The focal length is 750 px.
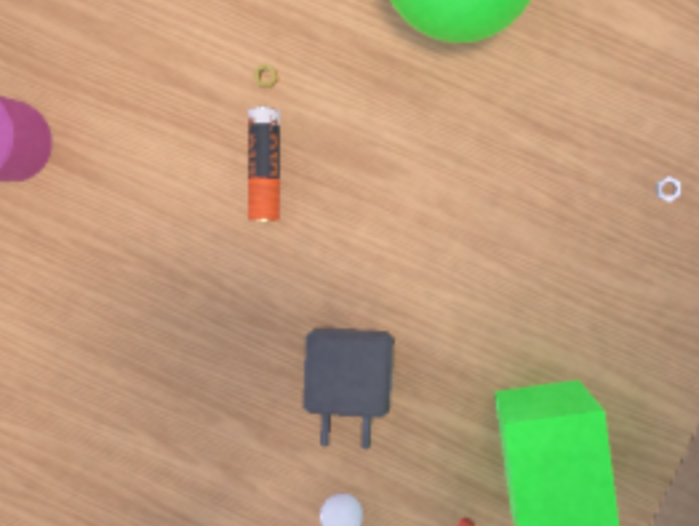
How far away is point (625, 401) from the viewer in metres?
0.340

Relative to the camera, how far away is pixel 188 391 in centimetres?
36.5

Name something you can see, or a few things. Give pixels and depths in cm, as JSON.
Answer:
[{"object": "plug", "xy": [348, 377], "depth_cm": 33.6}, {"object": "block", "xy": [558, 473], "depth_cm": 29.0}, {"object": "battery", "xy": [262, 164], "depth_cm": 33.9}]

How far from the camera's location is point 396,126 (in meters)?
0.345

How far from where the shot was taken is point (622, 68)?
33.1 centimetres

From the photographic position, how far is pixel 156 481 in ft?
1.213

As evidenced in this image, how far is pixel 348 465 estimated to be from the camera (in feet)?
1.174

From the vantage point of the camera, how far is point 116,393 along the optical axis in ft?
1.212
